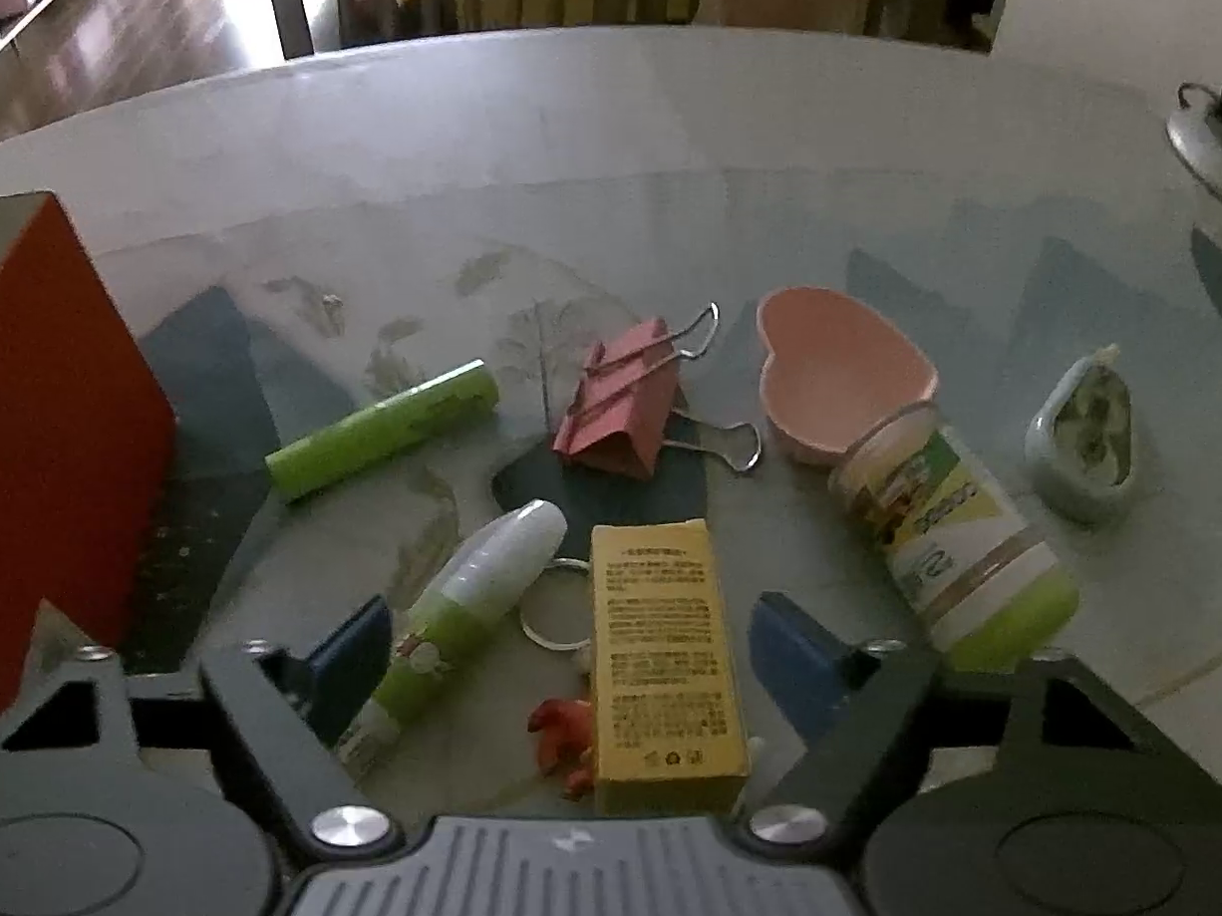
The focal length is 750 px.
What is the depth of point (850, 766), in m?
0.07
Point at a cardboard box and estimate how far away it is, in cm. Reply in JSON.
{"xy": [669, 733], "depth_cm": 14.5}
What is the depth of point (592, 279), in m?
0.30
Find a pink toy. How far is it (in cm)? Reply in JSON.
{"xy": [840, 369], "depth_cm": 25.3}
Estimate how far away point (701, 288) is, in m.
0.30
